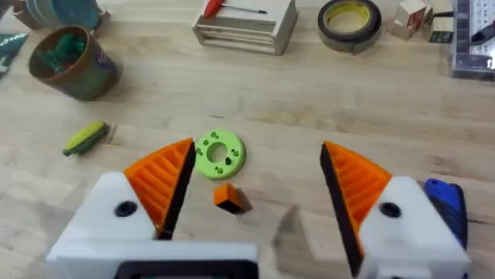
**Question:** What's the minimum gripper opening that fits around the brown bucket seen at (88,78), in centimetres? Reply in plain English.
**Answer:** Close to 16.0 cm.

**Question:** Compute the depth of the brown bucket seen at (88,78) in camera coordinates. Answer in centimetres. Reply in plain English.
**Answer:** Approximately 57.1 cm.

